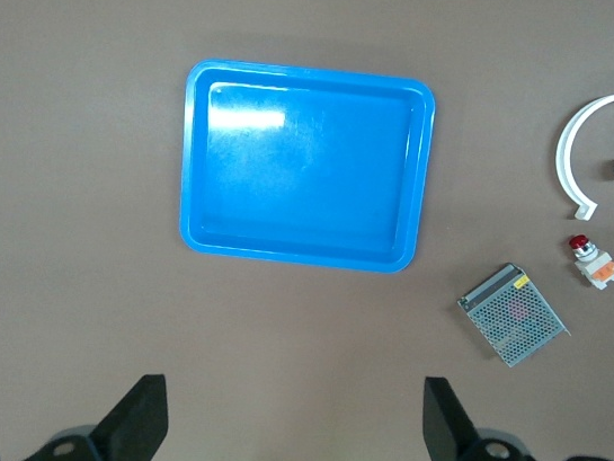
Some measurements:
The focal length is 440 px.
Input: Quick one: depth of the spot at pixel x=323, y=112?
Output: About 24.1 inches.
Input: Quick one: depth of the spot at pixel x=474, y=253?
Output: About 25.1 inches.
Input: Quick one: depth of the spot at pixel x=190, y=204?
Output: About 24.5 inches.
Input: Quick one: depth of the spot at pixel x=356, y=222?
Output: About 25.0 inches.
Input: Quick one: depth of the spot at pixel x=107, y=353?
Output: About 27.3 inches.
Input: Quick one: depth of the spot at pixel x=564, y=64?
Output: About 23.0 inches.
